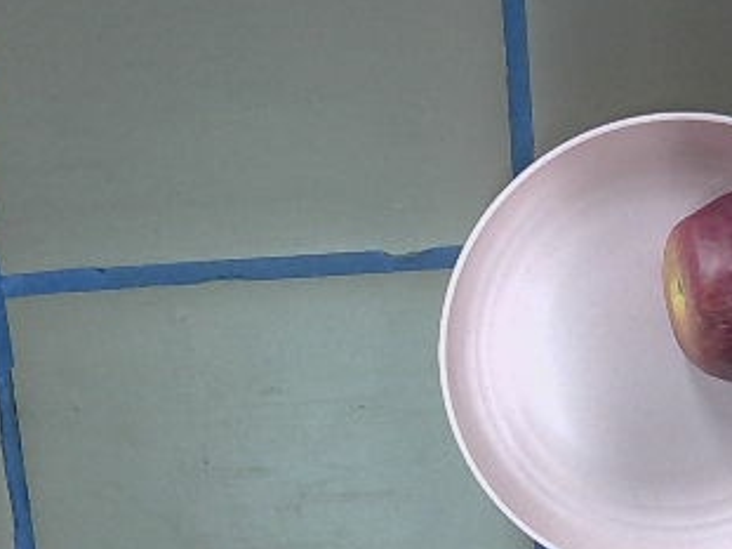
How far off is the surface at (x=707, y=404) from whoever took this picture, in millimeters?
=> 454
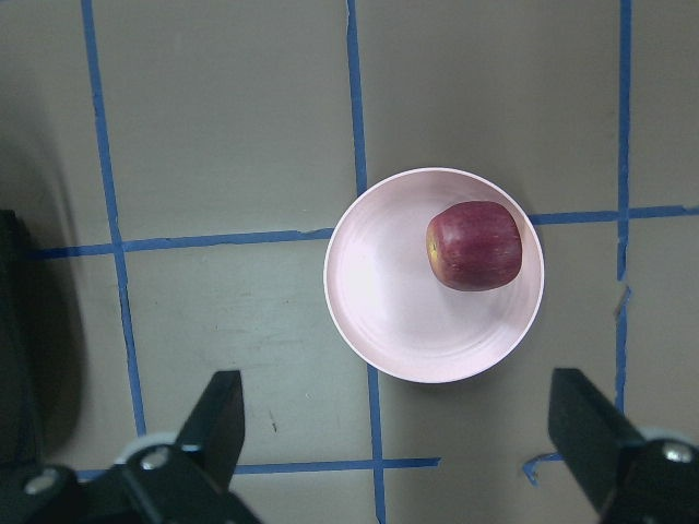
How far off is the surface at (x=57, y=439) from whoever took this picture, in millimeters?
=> 523
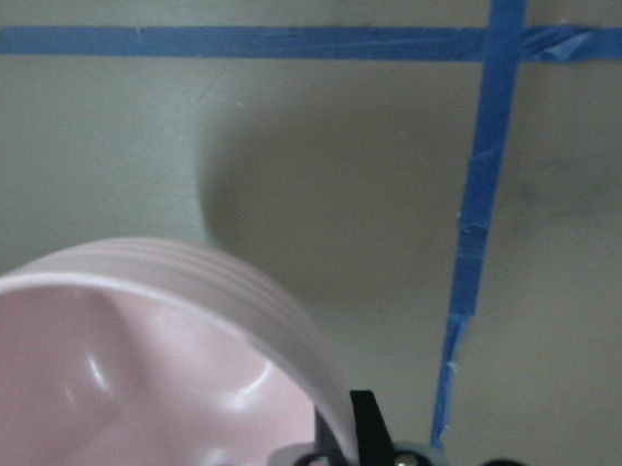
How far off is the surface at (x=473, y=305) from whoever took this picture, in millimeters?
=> 196
